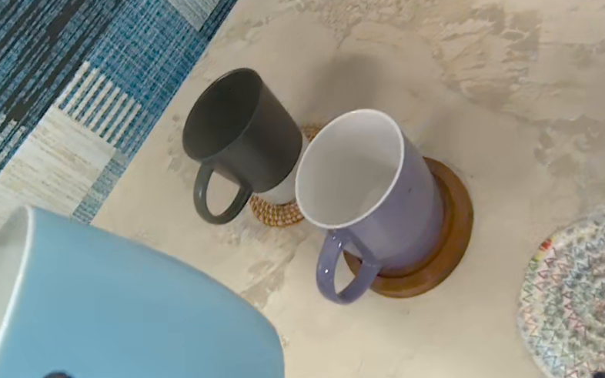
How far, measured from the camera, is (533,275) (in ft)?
1.139

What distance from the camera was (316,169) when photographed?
392 millimetres

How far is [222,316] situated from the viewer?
198 millimetres

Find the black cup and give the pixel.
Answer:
(241, 129)

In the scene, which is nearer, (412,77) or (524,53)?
(524,53)

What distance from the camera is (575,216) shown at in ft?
1.154

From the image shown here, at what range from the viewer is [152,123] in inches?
31.68

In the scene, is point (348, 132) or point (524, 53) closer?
point (348, 132)

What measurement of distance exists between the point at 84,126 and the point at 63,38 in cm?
11.6

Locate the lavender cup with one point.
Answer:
(369, 201)

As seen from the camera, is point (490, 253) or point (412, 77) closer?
point (490, 253)

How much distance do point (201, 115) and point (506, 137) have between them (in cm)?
26.7

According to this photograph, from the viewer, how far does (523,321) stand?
340mm

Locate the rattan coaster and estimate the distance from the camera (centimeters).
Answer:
[277,213], 51.2 centimeters

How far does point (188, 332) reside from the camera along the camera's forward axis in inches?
7.23

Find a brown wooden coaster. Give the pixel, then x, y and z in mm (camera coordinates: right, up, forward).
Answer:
[447,250], at (107, -40, 386)

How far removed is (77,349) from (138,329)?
0.019m

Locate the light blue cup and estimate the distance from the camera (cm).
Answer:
[114, 360], 16.4 cm

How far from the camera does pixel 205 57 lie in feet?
2.423

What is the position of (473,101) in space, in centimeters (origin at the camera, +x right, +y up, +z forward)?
(15.0, 7.3, 43.9)

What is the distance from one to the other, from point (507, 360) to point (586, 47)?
23.7 cm

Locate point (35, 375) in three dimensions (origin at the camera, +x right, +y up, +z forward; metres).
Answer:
(-0.069, -0.044, 0.147)
